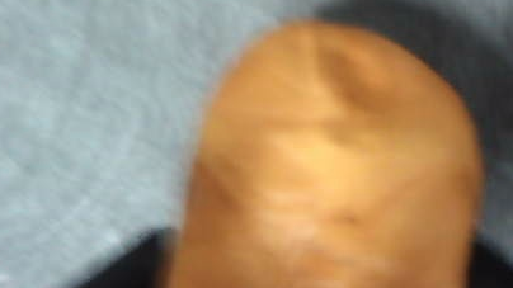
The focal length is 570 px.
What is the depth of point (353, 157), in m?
0.087
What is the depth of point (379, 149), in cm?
8.8
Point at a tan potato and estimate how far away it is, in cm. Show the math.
Position in the image: (316, 282)
Edges: (186, 207), (469, 256)
Apparent size = √((469 − 186)² + (256 − 207)²) = 287 px
Real size ≈ 4.6 cm
Depth = focal length × real size / apparent size = 570 × 4.6 / 287 = 9.1 cm
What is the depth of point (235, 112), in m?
0.092
